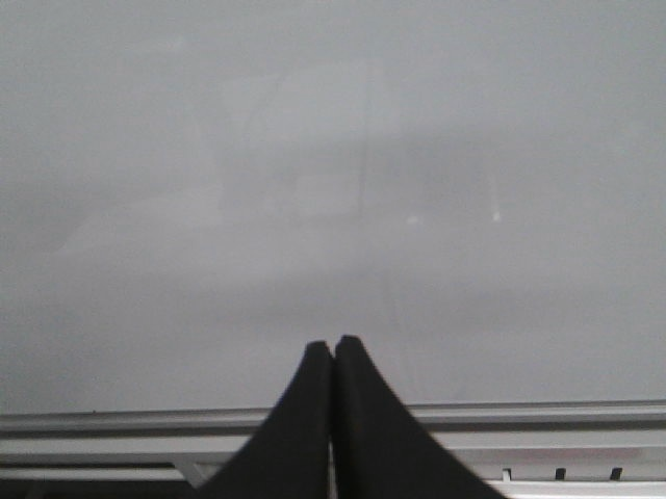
(1) Relative to the gripper, how far over to the left or right is the large glossy grey-white whiteboard @ (241, 182) in centimetres? No need to be exact.
Solution: 4 cm to the left
(2) Distance the end effector must still advance to draw level with the large glossy grey-white whiteboard @ (241, 182) in centimetres? No need to be exact.
Solution: 14 cm
